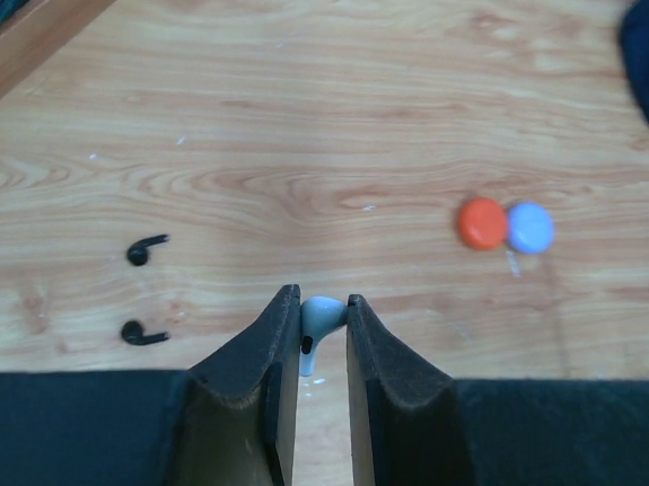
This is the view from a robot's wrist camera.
From the camera, how far is the spot at pixel (x=24, y=41)? Report lengths in inches. No need to be exact.
Answer: The spot at pixel (x=24, y=41) sits about 12 inches away.
Check whether the distance from the camera to the spot at pixel (x=466, y=206) exceeds 20 inches.
Answer: nope
Q: distance between the spot at pixel (x=137, y=299) and the spot at pixel (x=573, y=88)? Report lengths in inches. No need to be exact.
Answer: Approximately 20 inches.
What is the distance between the camera and the spot at pixel (x=72, y=90)? Report lengths in inches. No need to be exact.
Answer: Depth: 13 inches.
What's the front-to-back distance from the spot at pixel (x=254, y=341) to the spot at pixel (x=573, y=88), relative to the camera? Report lengths in inches. No need to be exact.
Answer: 15 inches farther.
Along the viewing direction, how far away is the spot at pixel (x=53, y=190)? Report lengths in inches. No need to be exact.
Answer: 12 inches from the camera.
What is the distance between the spot at pixel (x=466, y=206) and the spot at pixel (x=254, y=341), measured point to point? Report lengths in inches. No need to be exact.
Answer: 13 inches
What's the camera depth reading for the spot at pixel (x=137, y=299)? Report lengths in inches. No need to be exact.
Answer: Maybe 13 inches.
